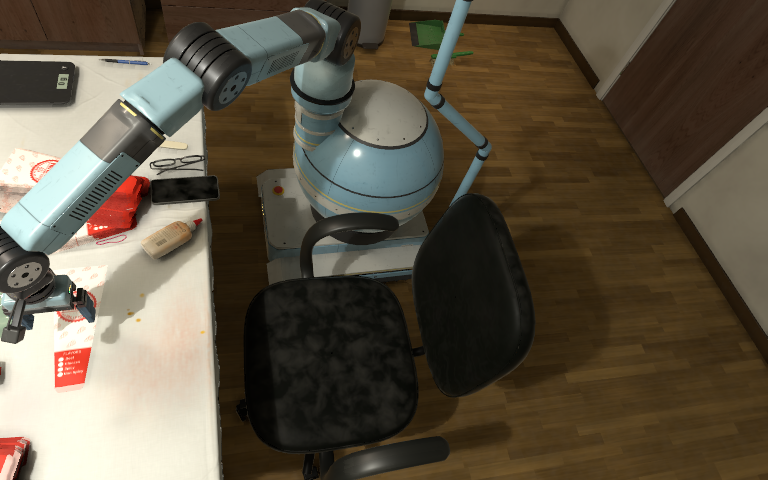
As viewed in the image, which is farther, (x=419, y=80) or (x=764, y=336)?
(x=419, y=80)

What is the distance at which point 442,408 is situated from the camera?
1.80m

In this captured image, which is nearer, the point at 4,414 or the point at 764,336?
the point at 4,414

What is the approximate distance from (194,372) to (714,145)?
2563mm

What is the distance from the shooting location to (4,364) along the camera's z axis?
94.1 cm

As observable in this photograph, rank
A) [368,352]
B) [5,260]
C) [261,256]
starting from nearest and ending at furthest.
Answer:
[5,260]
[368,352]
[261,256]

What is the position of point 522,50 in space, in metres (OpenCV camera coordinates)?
(0.922, -1.262, 3.197)

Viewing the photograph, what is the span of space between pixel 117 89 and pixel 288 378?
0.95 m

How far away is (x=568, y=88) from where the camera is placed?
306.8cm

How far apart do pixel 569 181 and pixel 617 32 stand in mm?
1059

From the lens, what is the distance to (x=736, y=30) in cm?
222.8

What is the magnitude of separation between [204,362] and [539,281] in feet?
5.30

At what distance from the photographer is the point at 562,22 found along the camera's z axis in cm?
335.6

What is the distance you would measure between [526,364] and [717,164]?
4.682 ft

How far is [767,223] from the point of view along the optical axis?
2167 millimetres

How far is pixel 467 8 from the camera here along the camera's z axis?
100.0 cm

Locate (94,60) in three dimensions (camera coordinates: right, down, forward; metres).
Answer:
(-0.855, -0.530, 1.417)

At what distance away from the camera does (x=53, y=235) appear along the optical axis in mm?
740

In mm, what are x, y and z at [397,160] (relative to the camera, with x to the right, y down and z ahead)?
(42, -245, 1482)

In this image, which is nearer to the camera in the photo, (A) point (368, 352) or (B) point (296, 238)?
(A) point (368, 352)

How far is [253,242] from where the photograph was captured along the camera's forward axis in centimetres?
201.6

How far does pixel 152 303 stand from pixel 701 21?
2.76 meters

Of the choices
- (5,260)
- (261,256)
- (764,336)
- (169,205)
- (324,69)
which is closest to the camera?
(5,260)
